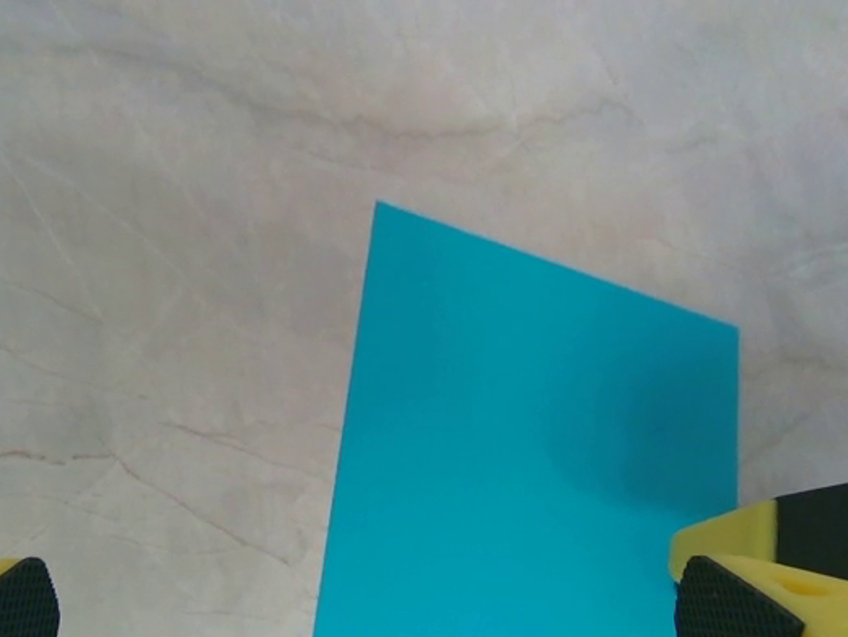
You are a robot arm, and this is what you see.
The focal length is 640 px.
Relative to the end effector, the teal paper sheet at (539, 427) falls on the right.
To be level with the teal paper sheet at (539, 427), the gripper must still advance 5.2 in.
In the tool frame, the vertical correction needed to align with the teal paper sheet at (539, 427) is 2.3 in down.
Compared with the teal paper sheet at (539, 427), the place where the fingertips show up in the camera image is lower.
